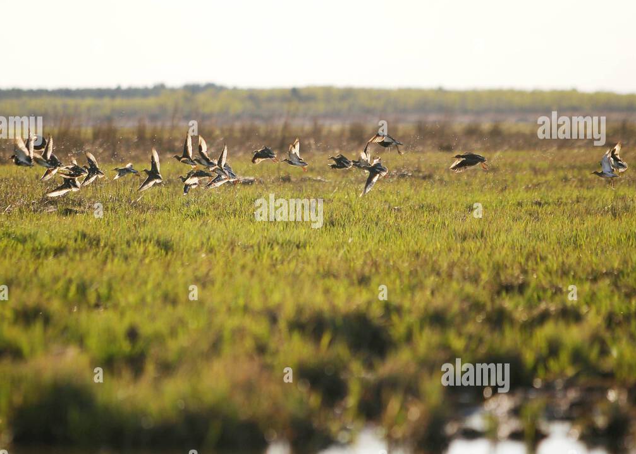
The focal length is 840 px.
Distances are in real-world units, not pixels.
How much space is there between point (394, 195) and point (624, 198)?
4.40 metres

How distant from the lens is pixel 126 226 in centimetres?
1194

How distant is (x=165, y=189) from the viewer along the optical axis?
661 inches

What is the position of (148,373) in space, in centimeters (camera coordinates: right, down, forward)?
(-123, 106, 603)

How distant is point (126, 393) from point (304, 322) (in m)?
2.07

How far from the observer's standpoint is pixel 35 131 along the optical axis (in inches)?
1077

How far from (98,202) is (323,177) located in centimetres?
658

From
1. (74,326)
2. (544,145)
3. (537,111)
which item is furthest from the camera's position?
(537,111)

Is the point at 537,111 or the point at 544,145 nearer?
the point at 544,145

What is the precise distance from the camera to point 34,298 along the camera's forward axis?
25.2 feet

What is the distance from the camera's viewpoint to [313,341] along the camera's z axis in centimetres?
702

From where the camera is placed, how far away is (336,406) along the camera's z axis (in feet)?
19.9

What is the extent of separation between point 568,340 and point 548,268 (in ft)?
9.13

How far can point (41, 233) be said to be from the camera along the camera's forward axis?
11.1 metres

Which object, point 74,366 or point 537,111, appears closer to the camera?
point 74,366

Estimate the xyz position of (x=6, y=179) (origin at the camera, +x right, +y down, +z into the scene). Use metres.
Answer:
(-6.67, -1.02, 17.75)

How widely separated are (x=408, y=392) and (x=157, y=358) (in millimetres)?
1931

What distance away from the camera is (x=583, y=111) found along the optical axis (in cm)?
7371

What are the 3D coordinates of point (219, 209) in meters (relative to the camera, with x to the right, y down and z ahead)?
(-1.66, -0.29, 14.08)

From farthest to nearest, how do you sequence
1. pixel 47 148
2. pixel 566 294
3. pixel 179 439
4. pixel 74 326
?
1. pixel 47 148
2. pixel 566 294
3. pixel 74 326
4. pixel 179 439

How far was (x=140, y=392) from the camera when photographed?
567 centimetres

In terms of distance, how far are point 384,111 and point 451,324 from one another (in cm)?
6410

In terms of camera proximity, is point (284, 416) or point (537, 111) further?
point (537, 111)
